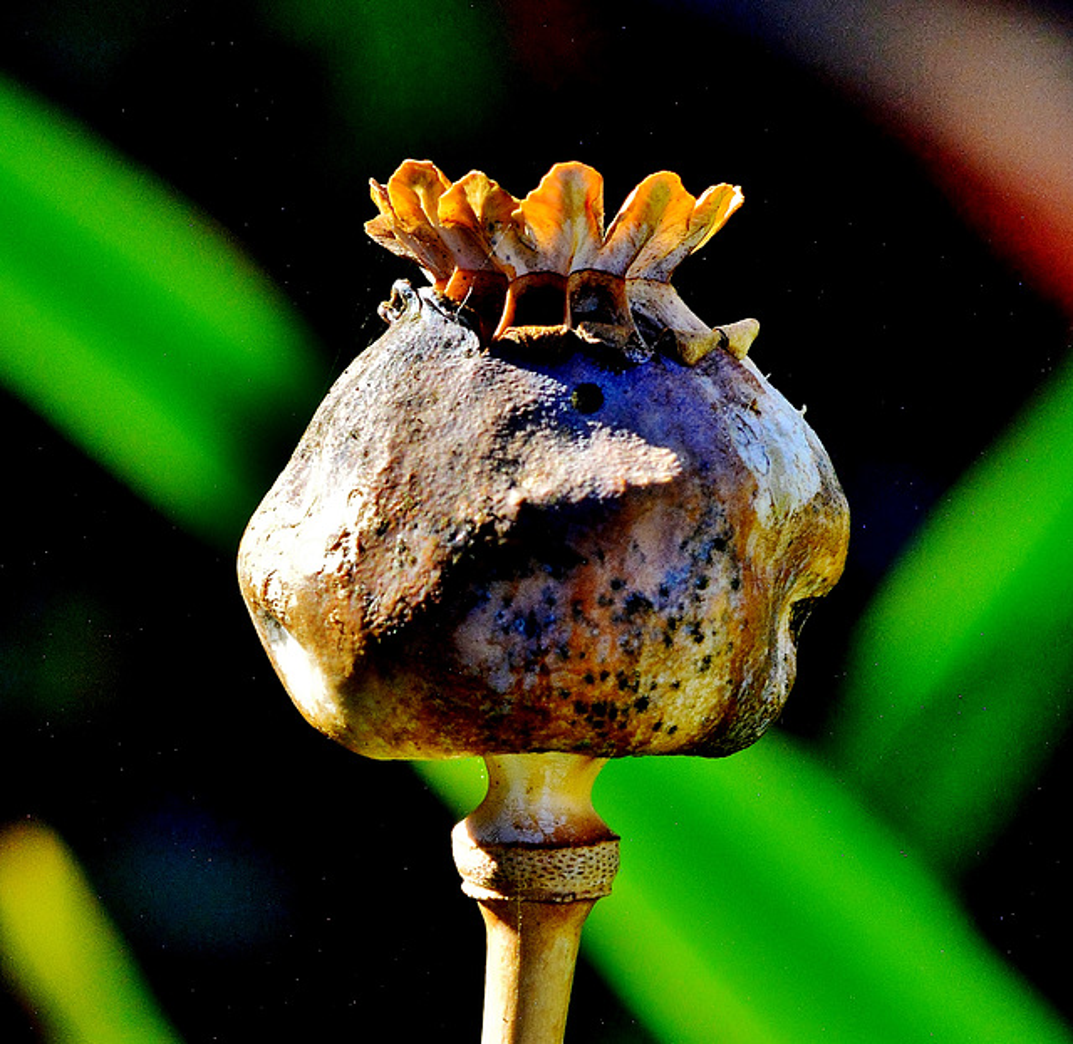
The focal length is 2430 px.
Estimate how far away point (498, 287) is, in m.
0.154
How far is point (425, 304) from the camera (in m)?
0.155
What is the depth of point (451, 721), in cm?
14.7
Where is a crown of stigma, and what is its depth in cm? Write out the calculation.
Pixel: (560, 253)
Edges: (373, 220), (758, 324)
Apparent size = sqrt((758 - 373)^2 + (324 - 220)^2) = 399 px
True size: about 2.5 cm
Depth = focal length * true size / apparent size = 2430 * 2.5 / 399 = 15.2 cm
